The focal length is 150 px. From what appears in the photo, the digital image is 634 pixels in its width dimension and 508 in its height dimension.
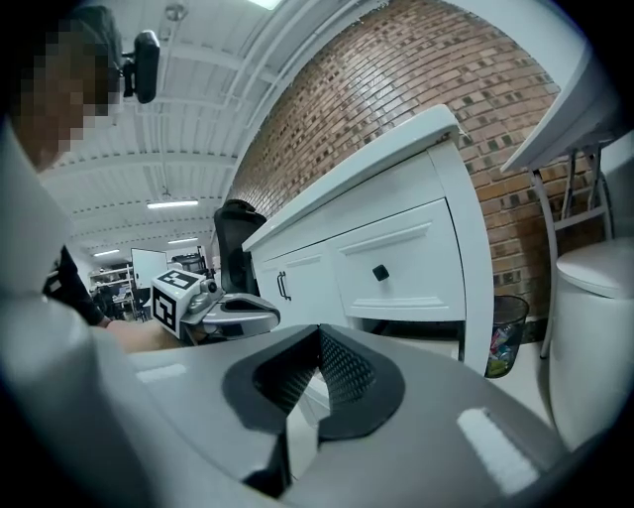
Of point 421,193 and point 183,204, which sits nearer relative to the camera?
point 421,193

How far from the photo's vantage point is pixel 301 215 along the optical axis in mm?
456

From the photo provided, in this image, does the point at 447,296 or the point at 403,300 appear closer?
the point at 447,296

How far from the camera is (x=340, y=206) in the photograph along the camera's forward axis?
360 millimetres

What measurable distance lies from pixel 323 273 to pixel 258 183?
177.2 centimetres

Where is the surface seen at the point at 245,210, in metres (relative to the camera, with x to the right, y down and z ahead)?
(-0.554, -0.314, 1.043)

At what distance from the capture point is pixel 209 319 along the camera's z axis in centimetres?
16.2

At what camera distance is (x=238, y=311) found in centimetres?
19.1

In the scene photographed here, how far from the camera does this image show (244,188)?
2123 mm

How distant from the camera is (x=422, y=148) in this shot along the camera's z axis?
19.9 cm

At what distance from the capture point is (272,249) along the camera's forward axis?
0.650m

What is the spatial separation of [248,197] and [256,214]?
1.148 metres

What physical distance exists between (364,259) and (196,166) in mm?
3576

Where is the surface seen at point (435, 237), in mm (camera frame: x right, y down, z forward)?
(202, -26, 220)

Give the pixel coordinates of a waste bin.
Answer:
(505,335)

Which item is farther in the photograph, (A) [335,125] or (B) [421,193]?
(A) [335,125]

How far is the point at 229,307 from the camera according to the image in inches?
8.25

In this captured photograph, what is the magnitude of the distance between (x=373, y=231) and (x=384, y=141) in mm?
177
